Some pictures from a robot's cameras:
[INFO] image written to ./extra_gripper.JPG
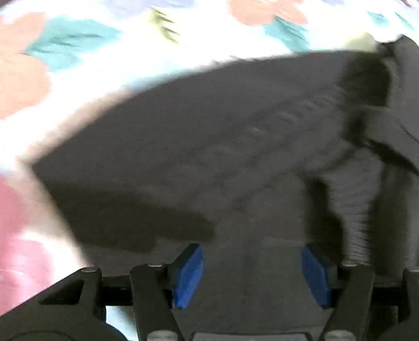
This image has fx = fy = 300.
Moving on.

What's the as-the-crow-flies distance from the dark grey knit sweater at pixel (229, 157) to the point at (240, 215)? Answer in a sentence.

The Euclidean distance from the dark grey knit sweater at pixel (229, 157) to the point at (240, 215) measures 1.7 in.

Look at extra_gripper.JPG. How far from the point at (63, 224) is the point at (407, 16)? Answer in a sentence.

As the crow flies, the point at (407, 16) to the point at (63, 224) is 30.8 in.

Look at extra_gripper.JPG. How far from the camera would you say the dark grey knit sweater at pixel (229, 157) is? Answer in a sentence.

The estimated depth of the dark grey knit sweater at pixel (229, 157) from the camera is 8.9 in.

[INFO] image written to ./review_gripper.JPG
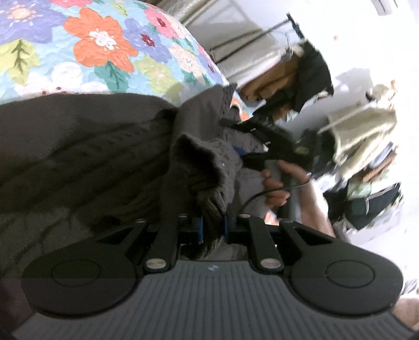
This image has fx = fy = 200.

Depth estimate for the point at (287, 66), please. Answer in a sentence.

The point at (287, 66) is at a depth of 41.0 in.

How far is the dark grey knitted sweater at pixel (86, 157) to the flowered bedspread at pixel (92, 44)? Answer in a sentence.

The estimated distance from the flowered bedspread at pixel (92, 44) to the dark grey knitted sweater at pixel (86, 157) is 9.1 in.

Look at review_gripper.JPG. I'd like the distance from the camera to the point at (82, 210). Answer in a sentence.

In camera coordinates, the point at (82, 210) has a depth of 5.5 in.

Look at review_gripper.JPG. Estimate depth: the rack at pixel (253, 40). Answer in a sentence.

The depth of the rack at pixel (253, 40) is 44.4 in.

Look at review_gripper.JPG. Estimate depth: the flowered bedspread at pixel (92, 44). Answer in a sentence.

The flowered bedspread at pixel (92, 44) appears at a camera distance of 9.4 in.

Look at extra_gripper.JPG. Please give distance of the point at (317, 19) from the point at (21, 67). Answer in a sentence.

Measured in 3D, the distance from the point at (317, 19) to the point at (21, 67) is 14.7 in.

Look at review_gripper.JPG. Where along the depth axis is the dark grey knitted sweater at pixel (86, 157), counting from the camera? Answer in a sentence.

The dark grey knitted sweater at pixel (86, 157) appears at a camera distance of 6.3 in.

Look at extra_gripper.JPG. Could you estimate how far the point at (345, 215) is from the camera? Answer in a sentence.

From the lens, the point at (345, 215) is about 8.8 in away.

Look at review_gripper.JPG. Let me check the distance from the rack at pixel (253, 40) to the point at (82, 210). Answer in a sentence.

Going straight from the rack at pixel (253, 40) to the point at (82, 210) covers 55.7 in.

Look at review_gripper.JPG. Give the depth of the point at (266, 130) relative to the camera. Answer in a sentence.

The picture puts the point at (266, 130) at a depth of 12.9 in.

